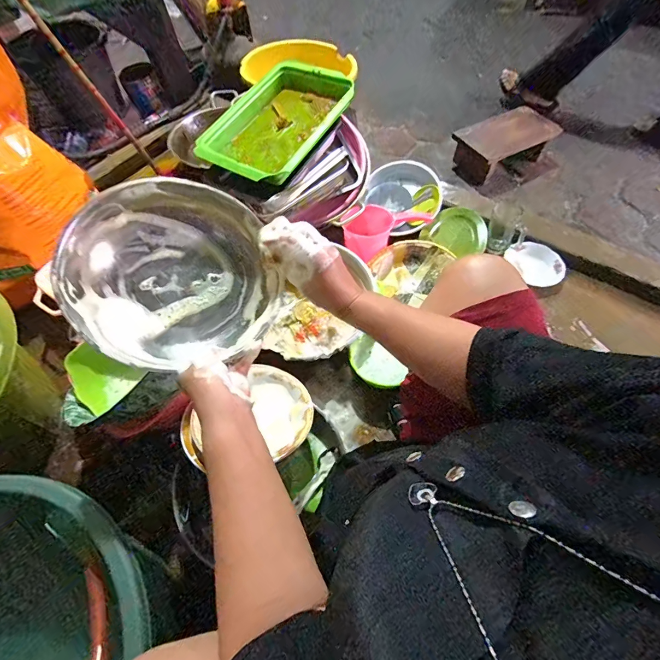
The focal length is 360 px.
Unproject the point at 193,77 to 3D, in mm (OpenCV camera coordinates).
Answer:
(-526, -971, 1385)

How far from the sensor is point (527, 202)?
1.31 meters

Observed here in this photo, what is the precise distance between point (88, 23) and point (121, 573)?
157.7 cm

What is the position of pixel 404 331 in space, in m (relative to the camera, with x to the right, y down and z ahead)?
(0.090, 0.002, 0.440)

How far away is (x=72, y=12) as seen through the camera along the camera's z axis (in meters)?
1.11

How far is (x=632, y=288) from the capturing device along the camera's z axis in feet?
3.03

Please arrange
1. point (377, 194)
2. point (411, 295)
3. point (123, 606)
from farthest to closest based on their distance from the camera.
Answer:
point (377, 194) > point (411, 295) > point (123, 606)

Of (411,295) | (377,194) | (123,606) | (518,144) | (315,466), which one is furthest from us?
(518,144)

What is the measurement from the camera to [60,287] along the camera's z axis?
38.8 cm

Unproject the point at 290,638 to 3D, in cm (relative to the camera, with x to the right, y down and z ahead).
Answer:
(-3.0, 23.3, 27.3)

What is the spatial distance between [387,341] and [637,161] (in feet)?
4.58

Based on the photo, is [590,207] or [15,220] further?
[590,207]

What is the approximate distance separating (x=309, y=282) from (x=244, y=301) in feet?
0.37

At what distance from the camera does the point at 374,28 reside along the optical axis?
6.469ft

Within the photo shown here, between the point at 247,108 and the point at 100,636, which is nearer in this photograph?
the point at 100,636

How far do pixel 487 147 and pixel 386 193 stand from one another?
44.4 cm

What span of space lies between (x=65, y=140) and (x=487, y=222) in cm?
146.1

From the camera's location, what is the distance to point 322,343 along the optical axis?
870 mm

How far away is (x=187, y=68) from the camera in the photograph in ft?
4.43

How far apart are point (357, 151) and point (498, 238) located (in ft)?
1.54

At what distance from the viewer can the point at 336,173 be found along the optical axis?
97.3 centimetres

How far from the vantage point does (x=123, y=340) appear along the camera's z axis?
428 mm

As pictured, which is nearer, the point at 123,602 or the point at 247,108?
the point at 123,602
